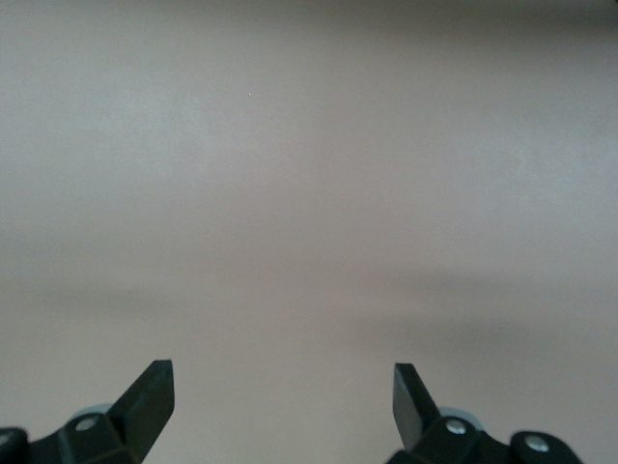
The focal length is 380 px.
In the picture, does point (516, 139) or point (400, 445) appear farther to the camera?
point (400, 445)

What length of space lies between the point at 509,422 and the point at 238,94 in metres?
0.666

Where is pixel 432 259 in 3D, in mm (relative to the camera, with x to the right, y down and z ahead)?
(184, 40, 570)

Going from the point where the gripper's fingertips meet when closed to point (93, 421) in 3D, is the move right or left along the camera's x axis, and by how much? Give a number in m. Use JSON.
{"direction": "left", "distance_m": 0.050}

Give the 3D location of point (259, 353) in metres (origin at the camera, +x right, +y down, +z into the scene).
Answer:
(-0.083, 0.190, 0.593)

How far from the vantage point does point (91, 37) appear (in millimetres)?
533

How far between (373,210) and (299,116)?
0.575 ft

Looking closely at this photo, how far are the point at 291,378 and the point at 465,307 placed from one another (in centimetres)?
29.7

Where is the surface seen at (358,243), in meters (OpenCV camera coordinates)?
(0.072, 0.015, 0.569)

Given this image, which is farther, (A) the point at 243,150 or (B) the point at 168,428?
(B) the point at 168,428

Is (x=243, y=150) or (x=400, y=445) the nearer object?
(x=243, y=150)

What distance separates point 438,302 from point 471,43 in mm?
380

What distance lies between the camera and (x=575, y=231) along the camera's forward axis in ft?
1.832

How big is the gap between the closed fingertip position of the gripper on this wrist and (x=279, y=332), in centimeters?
43.7

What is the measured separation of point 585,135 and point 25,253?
2.837 feet

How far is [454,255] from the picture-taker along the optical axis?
568mm

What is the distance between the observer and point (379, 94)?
53.8 centimetres

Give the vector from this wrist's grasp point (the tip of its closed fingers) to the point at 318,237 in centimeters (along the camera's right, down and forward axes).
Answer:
(2.1, -5.4, 40.5)

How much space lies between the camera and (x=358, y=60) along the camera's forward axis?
532 millimetres

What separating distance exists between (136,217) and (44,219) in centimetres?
14.4

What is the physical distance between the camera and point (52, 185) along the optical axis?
22.15 inches

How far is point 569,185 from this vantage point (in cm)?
54.9

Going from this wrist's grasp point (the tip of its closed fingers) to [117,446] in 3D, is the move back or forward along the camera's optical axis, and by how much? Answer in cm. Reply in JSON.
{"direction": "back", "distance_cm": 7.3}

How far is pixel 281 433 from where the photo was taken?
609 millimetres

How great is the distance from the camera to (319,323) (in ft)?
1.921
